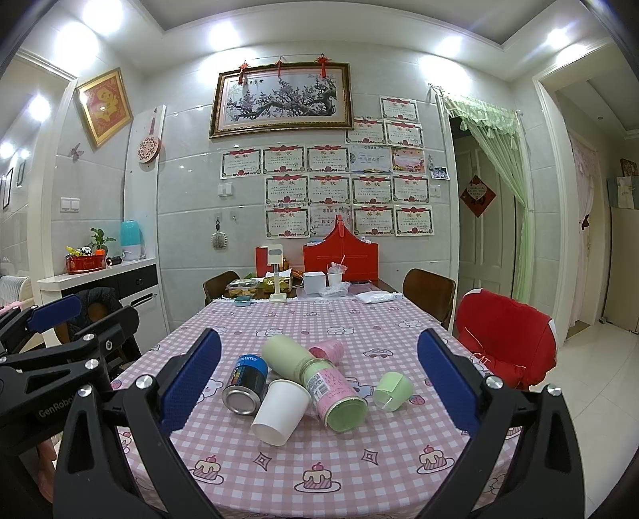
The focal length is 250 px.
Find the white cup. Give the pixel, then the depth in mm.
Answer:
(280, 411), 294 mm

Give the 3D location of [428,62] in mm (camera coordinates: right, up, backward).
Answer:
(907, 1622, -1378)

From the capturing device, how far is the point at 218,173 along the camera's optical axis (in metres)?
1.48

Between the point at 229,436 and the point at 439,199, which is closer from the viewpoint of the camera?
the point at 229,436

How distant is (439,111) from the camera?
1436mm

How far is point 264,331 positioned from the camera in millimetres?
717

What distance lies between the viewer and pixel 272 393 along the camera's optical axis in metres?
0.33

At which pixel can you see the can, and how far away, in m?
(245,383), 0.346 m

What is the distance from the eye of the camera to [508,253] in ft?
5.91

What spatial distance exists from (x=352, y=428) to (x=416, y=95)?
6.466ft

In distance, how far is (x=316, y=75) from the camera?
1382 millimetres

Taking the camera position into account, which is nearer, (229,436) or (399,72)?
(229,436)

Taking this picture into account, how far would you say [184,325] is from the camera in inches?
28.37

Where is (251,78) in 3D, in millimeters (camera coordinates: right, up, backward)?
(-478, 1308, -1370)

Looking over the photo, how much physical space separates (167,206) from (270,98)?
1.05 meters

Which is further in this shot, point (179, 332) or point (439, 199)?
point (439, 199)

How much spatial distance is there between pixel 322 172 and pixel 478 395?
1.55 m

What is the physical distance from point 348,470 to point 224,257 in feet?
4.90

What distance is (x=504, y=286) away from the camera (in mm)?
1853
